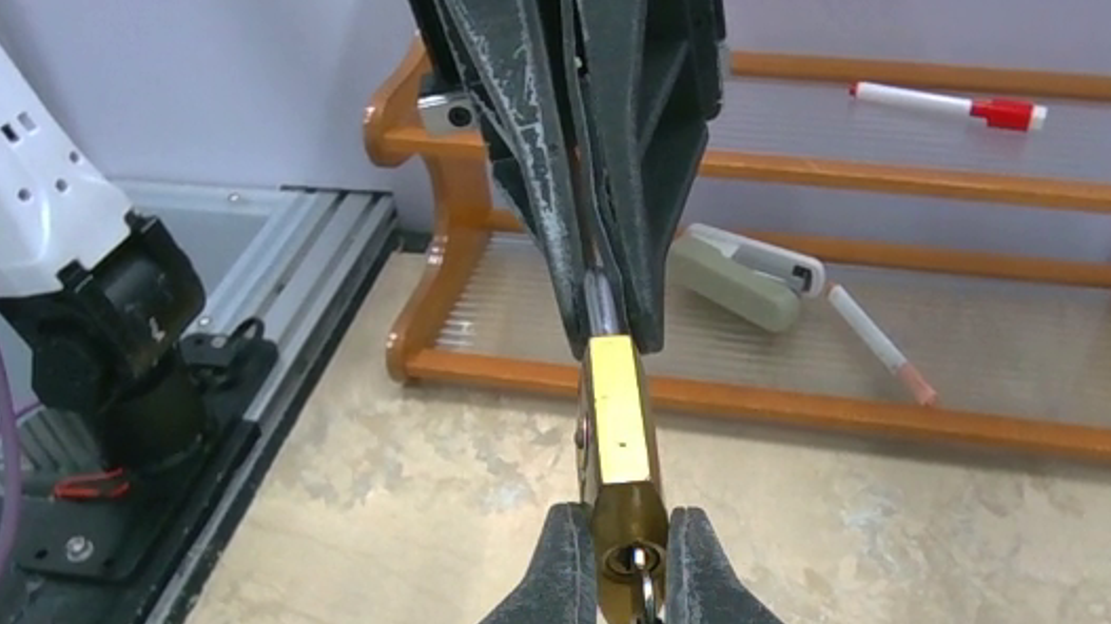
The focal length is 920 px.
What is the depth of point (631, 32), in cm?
17.1
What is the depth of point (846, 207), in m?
0.68
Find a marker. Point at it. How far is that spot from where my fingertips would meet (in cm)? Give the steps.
Where the fingertips would meet: at (635, 521), depth ≈ 15.0 cm
Marker: at (1010, 112), depth ≈ 51.5 cm
Forward = object depth − fingertip depth = 51.5 − 15.0 = 36.5 cm
Right of the fingertips ≈ 20.8 cm
Down from the fingertips ≈ -19.3 cm
Straight-line distance = √(forward² + right² + down²) = √(36.5² + 20.8² + (-19.3)²) = 46.2 cm
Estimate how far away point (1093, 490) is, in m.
0.53
